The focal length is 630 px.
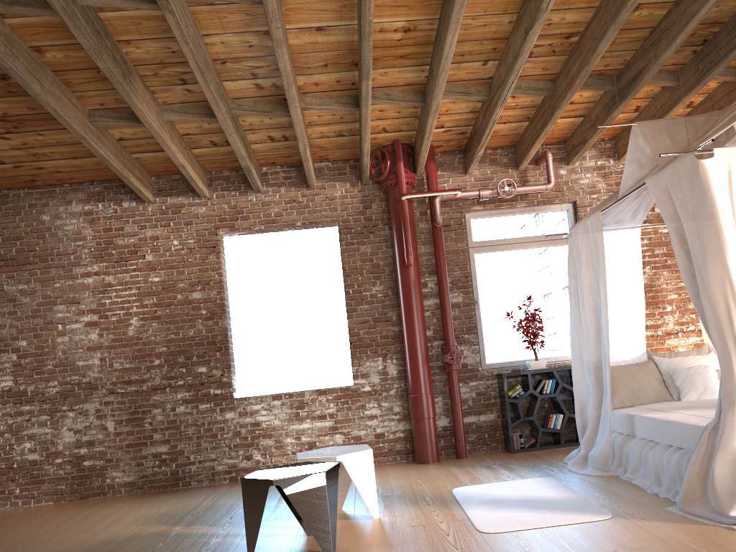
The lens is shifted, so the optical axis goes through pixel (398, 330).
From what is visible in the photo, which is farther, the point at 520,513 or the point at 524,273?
the point at 524,273

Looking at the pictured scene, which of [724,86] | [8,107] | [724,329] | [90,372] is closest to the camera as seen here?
[724,329]

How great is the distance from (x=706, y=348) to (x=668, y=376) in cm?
60

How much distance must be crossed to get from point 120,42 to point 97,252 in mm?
2961

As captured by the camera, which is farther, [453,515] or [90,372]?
[90,372]

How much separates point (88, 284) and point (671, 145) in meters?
5.79

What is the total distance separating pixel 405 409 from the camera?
273 inches

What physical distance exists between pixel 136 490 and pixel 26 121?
3729mm

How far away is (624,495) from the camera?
14.3ft

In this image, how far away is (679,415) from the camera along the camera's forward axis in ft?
14.8

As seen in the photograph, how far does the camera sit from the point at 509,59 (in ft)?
16.2

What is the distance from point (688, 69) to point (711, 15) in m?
0.75

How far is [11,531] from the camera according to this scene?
5.40 meters

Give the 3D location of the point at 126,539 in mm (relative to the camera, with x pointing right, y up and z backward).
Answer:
(-1994, -1530, -4649)

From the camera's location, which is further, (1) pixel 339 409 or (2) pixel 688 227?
(1) pixel 339 409

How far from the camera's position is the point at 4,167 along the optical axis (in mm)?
6249

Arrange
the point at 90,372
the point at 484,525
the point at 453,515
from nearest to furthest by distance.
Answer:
the point at 484,525 → the point at 453,515 → the point at 90,372

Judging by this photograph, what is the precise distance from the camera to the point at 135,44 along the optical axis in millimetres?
4463

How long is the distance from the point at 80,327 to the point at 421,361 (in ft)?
12.0

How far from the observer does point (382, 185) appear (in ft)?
22.3

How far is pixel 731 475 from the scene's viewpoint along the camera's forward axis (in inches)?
138

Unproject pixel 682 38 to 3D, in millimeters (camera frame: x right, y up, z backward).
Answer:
(2081, 2160, -4684)

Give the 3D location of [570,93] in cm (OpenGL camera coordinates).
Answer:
(144, 201, -538)
